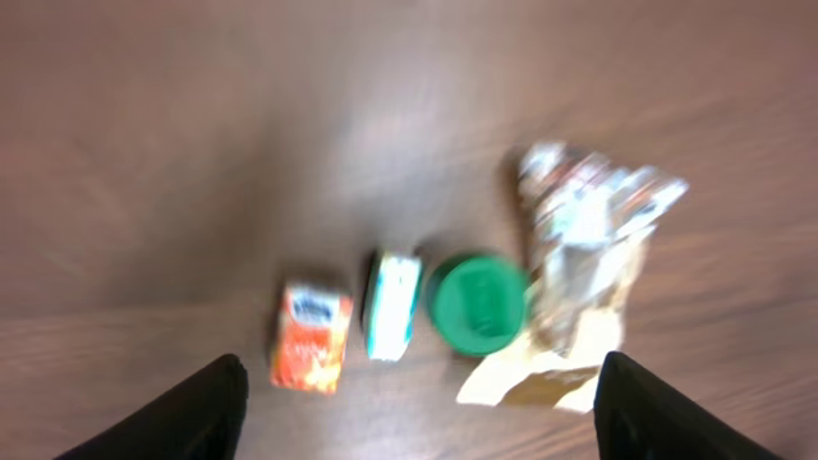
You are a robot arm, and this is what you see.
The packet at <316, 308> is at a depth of 31 cm.
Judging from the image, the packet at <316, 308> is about 8 cm long.
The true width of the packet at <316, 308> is 5 cm.
